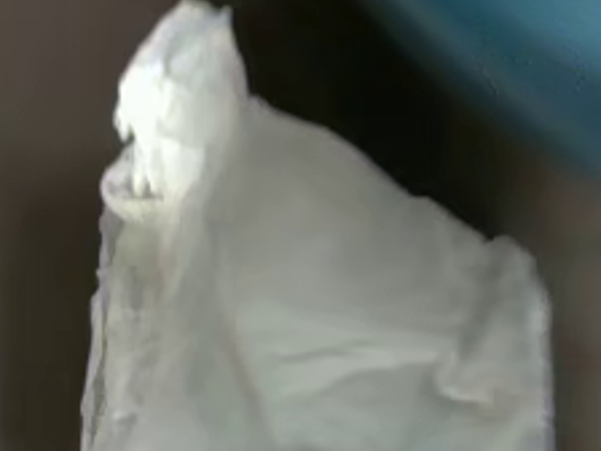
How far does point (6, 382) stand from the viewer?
134 millimetres

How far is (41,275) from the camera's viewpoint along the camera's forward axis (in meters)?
0.137

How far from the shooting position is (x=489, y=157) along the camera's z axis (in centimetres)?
14.9

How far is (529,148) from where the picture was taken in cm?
15.0

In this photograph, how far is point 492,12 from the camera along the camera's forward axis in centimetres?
14.9

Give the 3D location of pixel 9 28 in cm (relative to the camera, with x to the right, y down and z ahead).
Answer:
(-4.8, -3.2, 14.2)

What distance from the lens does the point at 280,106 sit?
5.73 inches

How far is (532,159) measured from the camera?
0.149 metres

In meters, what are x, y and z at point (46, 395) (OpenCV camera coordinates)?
(-0.040, 0.027, 0.135)

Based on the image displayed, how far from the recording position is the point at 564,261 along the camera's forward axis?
0.148m

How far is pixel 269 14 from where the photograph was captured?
147mm
